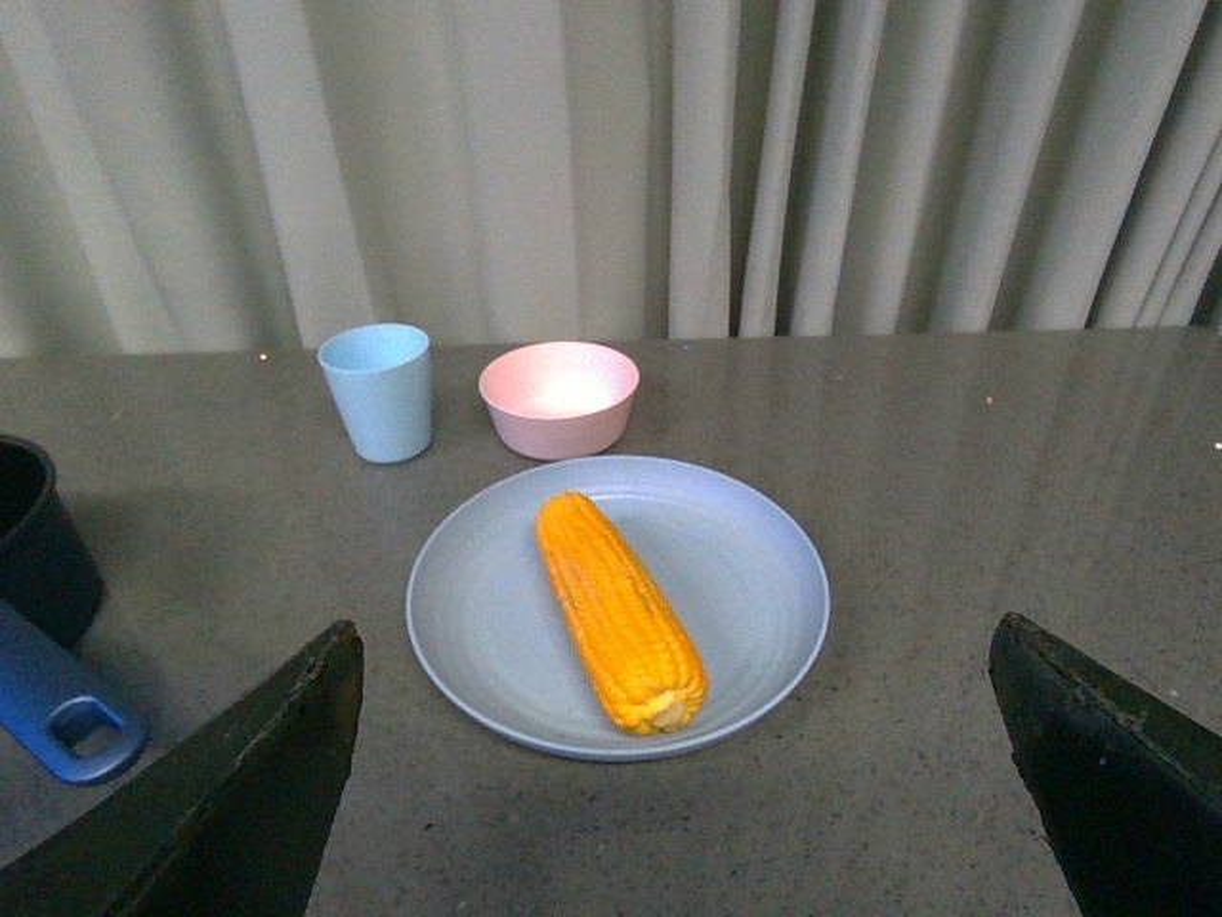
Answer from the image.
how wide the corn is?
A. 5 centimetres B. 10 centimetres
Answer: A
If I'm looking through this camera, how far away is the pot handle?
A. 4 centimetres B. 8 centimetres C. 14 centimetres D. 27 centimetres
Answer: D
